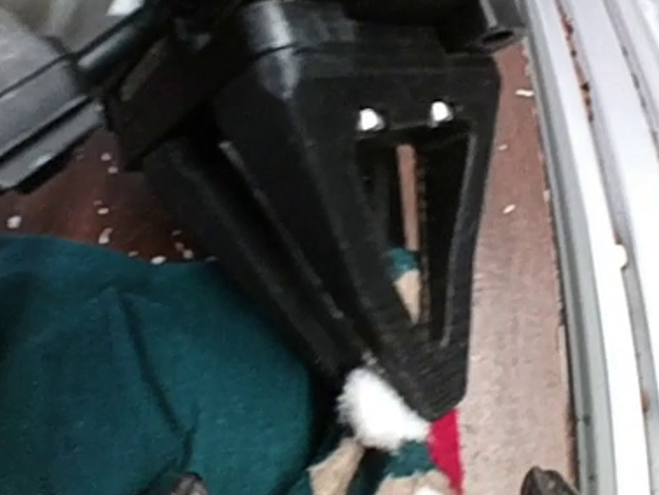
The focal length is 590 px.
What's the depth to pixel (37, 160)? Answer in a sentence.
Pixel (37, 160) lies at roughly 7.5 centimeters from the camera.
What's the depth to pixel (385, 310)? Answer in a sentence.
Pixel (385, 310) lies at roughly 10.8 centimeters from the camera.
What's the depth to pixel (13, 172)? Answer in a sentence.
Pixel (13, 172) lies at roughly 7.3 centimeters from the camera.
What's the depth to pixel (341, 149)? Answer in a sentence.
Pixel (341, 149) lies at roughly 9.6 centimeters from the camera.
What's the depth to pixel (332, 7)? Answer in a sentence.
Pixel (332, 7) lies at roughly 9.5 centimeters from the camera.
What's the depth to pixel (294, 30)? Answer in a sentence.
Pixel (294, 30) lies at roughly 8.9 centimeters from the camera.
